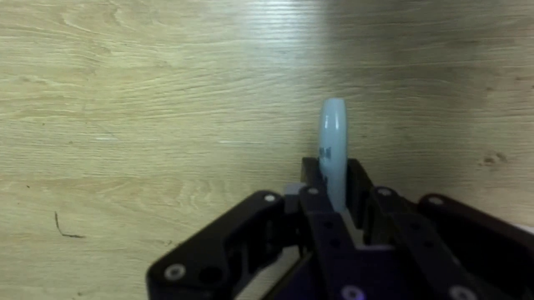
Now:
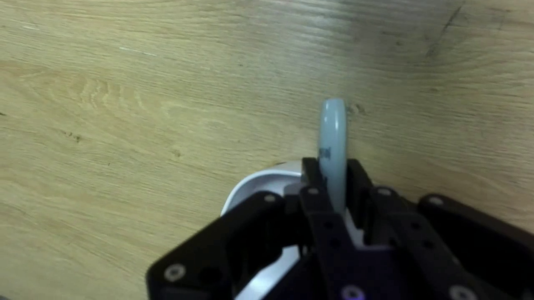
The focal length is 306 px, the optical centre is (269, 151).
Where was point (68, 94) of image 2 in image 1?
[162, 201]
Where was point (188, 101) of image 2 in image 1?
hidden
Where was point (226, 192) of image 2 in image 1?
hidden
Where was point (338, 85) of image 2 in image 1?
[475, 138]
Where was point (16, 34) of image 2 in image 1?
[87, 148]
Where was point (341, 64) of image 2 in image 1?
[476, 117]
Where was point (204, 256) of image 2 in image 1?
on the gripper
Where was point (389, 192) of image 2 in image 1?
on the gripper
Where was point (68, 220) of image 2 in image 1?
out of view
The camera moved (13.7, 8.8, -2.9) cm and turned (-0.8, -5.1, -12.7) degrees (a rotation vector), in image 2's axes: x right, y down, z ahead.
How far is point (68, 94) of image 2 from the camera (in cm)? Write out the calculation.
Match in image 1: (162, 201)
Lens distortion: small
Without the rotation = (162, 201) rotated by (0.8, 5.1, 12.7) degrees = (184, 174)
Shift in x = 184 - 68 = 116 px
Pixels from centre = 184 - 269 = -85 px
Depth = (focal length × move right - pixels from centre × move ahead) / shift = (306 × 13.7 - (-85) × (-2.9)) / 116 = (4192.2 - 246.5) / 116 = 3945.7 / 116 = 34.0 cm
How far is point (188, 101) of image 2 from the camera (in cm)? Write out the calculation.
Match in image 1: hidden, so can't triangulate
Estimated depth ≈ 31.2 cm
